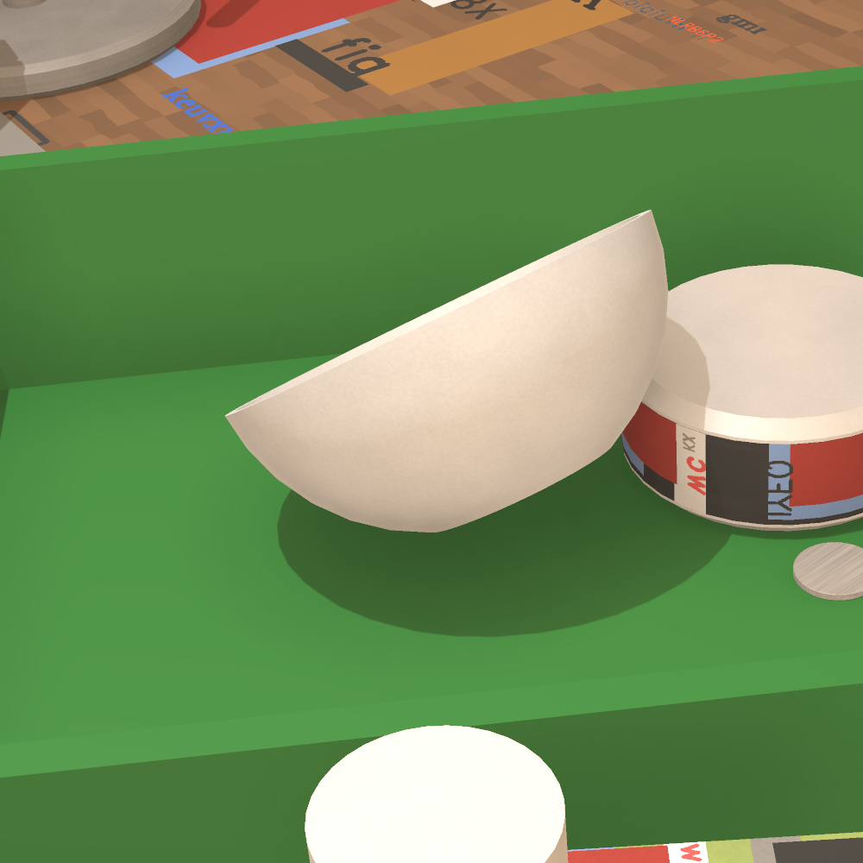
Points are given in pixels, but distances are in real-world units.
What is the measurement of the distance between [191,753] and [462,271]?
10.38 inches

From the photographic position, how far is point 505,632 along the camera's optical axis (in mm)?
514

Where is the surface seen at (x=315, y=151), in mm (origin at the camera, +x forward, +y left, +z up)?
(591, 33, 79)

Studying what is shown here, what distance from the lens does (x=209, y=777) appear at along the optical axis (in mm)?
383

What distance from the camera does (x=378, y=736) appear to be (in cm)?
38.0

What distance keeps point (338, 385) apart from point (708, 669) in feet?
0.41

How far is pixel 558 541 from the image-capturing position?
543mm

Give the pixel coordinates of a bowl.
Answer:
(475, 391)

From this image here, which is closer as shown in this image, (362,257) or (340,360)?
(340,360)

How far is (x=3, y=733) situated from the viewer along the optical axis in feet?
1.63

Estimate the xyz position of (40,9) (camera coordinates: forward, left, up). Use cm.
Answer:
(84.6, 15.8, 17.1)

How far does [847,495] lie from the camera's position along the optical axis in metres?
0.53

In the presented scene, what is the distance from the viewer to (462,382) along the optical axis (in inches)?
18.54

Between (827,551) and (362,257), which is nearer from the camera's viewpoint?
(827,551)

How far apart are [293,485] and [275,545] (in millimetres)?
45

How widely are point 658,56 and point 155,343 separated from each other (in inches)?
10.54

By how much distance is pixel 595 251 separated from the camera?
48.1 centimetres
